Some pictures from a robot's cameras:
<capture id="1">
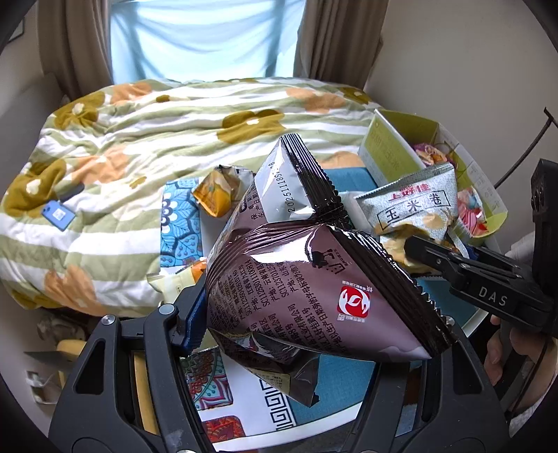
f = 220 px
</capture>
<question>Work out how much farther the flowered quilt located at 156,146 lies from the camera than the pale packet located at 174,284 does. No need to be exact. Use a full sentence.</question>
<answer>From the camera, the flowered quilt located at 156,146 is more distant than the pale packet located at 174,284 by 48 cm.</answer>
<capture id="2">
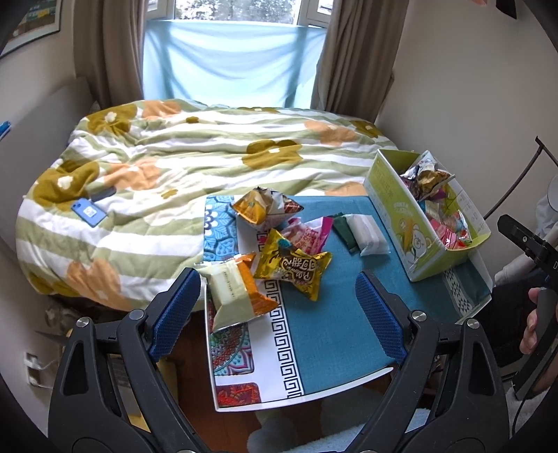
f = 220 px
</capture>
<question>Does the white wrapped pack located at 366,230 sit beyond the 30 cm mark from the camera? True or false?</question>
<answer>True.</answer>
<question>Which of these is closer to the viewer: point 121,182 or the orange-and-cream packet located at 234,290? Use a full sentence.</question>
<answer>In the comparison between point 121,182 and the orange-and-cream packet located at 234,290, the closer to the camera is the orange-and-cream packet located at 234,290.</answer>
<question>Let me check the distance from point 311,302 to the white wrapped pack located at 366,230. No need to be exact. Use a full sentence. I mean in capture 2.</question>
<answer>Point 311,302 and the white wrapped pack located at 366,230 are 19 cm apart.</answer>
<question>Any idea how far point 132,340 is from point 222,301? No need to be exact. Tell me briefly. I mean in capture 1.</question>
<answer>From point 132,340 to point 222,301 it is 4 cm.</answer>
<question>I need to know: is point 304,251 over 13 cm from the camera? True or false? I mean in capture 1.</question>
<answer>False.</answer>
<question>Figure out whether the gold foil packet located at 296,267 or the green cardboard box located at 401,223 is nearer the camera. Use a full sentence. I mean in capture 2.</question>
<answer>Of the green cardboard box located at 401,223 and the gold foil packet located at 296,267, the lower depth value goes to the gold foil packet.</answer>
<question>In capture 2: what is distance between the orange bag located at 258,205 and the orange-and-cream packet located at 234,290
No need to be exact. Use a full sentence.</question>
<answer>The distance from the orange bag located at 258,205 to the orange-and-cream packet located at 234,290 is 16 cm.</answer>
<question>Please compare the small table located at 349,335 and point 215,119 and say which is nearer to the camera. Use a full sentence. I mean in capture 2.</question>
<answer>Between point 215,119 and the small table located at 349,335, the nearer to the camera turns out to be the small table located at 349,335.</answer>
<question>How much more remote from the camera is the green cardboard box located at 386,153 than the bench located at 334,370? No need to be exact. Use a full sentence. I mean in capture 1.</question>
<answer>Seen from the camera, the green cardboard box located at 386,153 lies further off than the bench located at 334,370 by about 15 cm.</answer>
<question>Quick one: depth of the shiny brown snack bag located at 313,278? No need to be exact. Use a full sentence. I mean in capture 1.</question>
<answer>The shiny brown snack bag located at 313,278 is at a depth of 7 cm.</answer>
